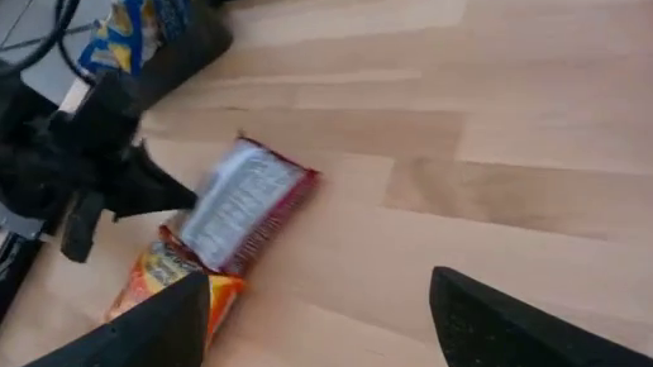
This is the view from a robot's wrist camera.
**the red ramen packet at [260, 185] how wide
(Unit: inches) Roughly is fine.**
5 inches, roughly.

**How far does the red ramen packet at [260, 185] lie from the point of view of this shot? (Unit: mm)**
Close to 393 millimeters.

